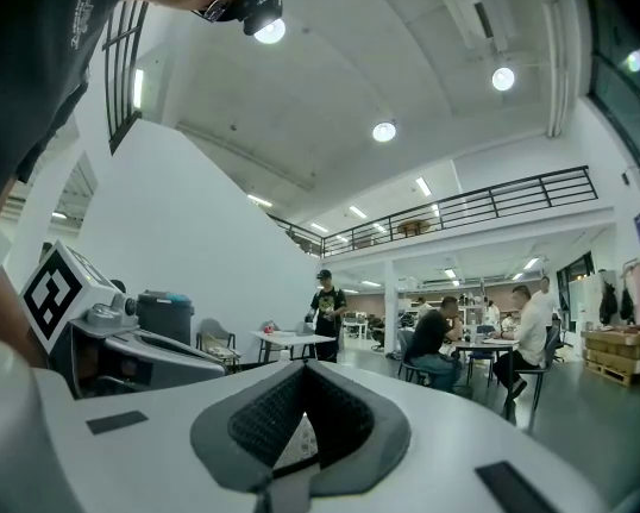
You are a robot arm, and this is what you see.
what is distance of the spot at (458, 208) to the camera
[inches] About 158.0in.
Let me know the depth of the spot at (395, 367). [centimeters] About 291.4cm.
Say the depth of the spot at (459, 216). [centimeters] About 396.1cm.
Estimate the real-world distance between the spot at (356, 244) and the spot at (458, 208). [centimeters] About 321.7cm.
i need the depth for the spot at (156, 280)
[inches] About 66.1in.
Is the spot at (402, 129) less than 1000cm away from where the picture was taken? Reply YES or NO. YES.
